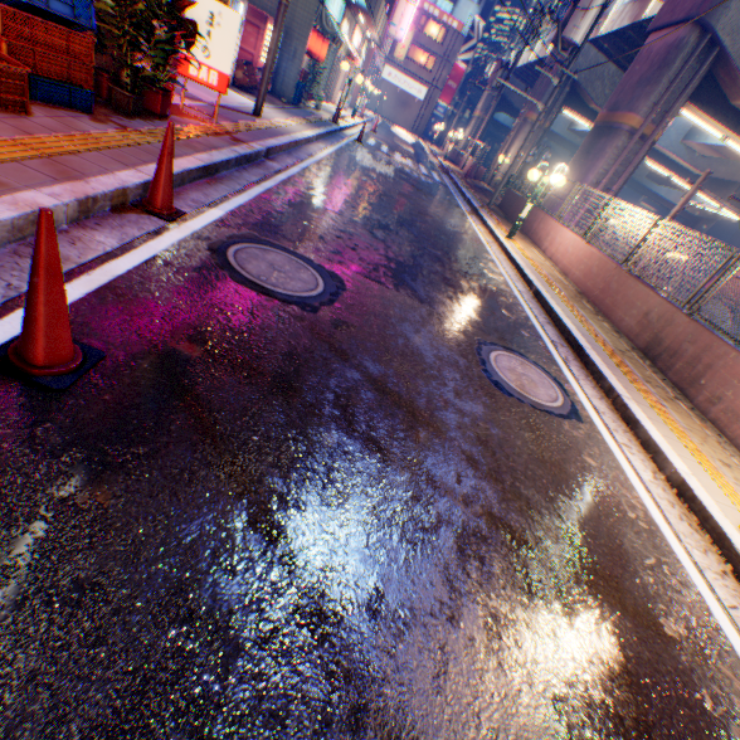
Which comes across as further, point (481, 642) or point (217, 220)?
point (217, 220)

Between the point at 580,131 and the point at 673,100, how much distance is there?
32.8 m

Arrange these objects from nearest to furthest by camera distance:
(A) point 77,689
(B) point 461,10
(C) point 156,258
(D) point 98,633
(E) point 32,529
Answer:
(A) point 77,689, (D) point 98,633, (E) point 32,529, (C) point 156,258, (B) point 461,10

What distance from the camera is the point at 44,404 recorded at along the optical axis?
205cm

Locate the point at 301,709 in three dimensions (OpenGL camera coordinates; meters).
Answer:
(-0.26, -1.28, -1.48)

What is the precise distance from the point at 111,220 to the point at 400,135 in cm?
4438

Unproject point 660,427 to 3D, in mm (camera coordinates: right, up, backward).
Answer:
(3730, -741, -5048)

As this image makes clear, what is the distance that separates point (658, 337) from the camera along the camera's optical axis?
25.0 feet

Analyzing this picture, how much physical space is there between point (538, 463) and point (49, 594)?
3.38 meters

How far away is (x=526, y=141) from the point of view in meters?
17.4

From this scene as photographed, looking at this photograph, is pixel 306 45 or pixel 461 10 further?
pixel 461 10

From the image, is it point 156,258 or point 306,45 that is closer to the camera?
point 156,258

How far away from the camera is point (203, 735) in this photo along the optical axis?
1.32 meters

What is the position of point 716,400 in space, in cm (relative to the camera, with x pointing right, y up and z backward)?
(538, -49, -608)

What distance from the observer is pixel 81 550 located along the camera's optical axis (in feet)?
5.28

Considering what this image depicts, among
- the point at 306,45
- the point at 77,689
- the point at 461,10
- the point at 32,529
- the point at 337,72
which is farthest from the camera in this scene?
the point at 461,10

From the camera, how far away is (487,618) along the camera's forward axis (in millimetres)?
2105

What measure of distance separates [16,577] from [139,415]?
904mm

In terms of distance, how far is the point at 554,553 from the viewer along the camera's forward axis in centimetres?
272

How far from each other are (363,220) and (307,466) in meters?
6.24

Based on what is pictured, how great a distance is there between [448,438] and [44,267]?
274 centimetres

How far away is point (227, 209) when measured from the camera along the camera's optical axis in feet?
17.0

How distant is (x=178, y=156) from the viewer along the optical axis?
5.28m
